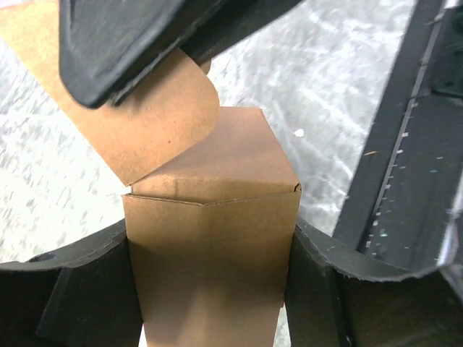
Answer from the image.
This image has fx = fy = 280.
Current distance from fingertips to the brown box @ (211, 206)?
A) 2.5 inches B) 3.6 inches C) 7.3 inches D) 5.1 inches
A
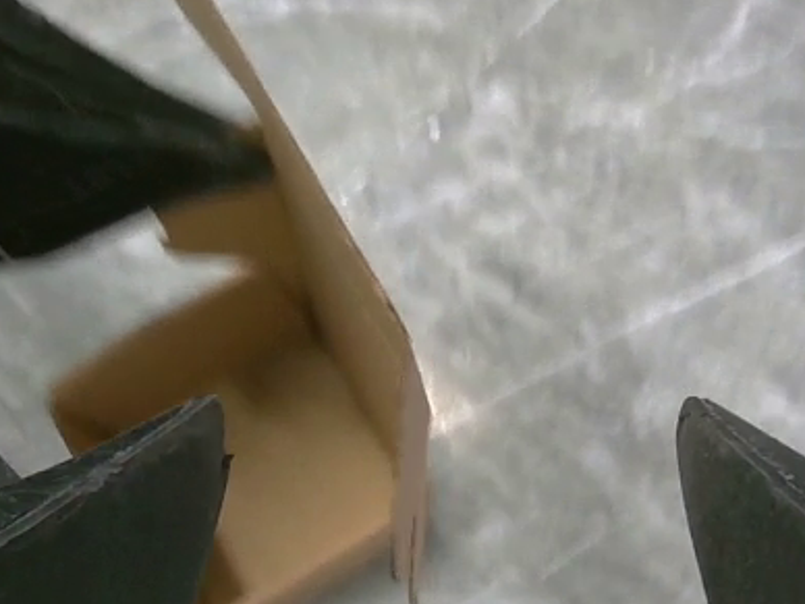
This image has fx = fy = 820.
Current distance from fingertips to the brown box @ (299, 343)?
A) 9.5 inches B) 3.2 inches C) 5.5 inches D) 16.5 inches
A
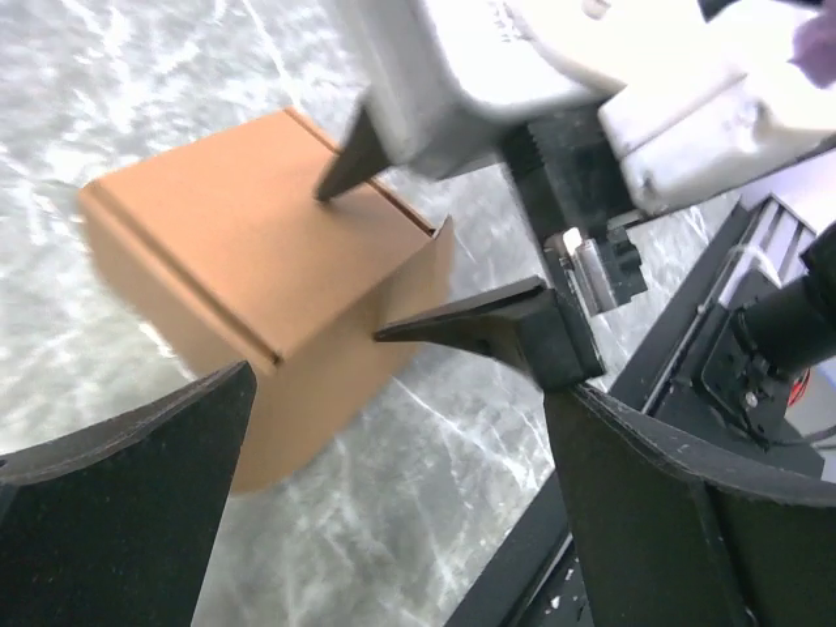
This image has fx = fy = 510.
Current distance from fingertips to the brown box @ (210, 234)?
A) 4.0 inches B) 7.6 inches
A
